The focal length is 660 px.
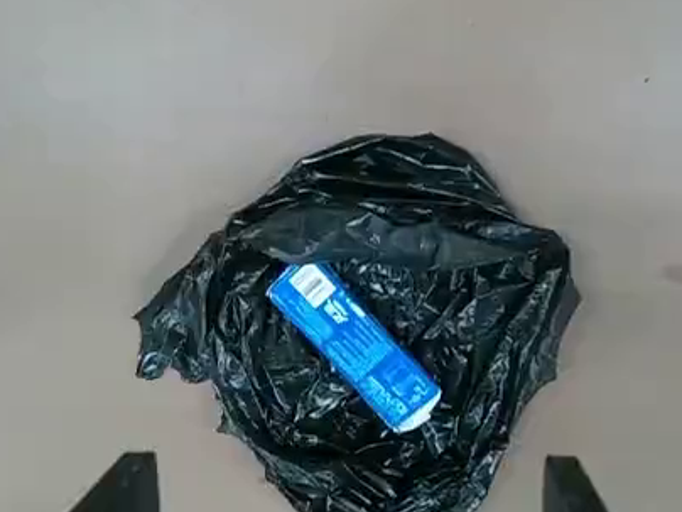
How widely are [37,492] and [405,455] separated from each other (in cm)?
38.6

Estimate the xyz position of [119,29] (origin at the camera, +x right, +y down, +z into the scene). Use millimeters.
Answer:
(-201, -206, 608)

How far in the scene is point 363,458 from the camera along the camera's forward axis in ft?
2.146

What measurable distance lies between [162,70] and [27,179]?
168 mm

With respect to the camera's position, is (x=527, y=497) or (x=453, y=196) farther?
(x=527, y=497)

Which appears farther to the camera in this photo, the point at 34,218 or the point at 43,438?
the point at 43,438

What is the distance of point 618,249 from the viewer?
0.619 metres

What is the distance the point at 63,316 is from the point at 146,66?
0.257m

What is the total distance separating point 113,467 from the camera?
0.147 metres

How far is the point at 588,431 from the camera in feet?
2.149

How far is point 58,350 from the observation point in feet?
2.208

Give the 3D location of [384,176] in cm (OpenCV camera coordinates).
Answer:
(3.9, -7.1, 59.0)

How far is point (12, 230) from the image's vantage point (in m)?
0.651

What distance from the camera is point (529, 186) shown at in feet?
2.011

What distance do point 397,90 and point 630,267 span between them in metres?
0.284

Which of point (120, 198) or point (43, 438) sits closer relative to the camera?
point (120, 198)

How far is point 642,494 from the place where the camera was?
2.179 feet

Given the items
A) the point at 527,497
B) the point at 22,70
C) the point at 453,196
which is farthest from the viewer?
the point at 527,497

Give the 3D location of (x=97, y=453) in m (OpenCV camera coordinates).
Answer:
(-0.250, 0.203, 0.692)

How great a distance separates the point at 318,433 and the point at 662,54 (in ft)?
1.612

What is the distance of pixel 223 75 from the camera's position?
0.609 meters

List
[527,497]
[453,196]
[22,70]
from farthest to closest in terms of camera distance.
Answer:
[527,497]
[22,70]
[453,196]

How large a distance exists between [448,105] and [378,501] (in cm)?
37.9
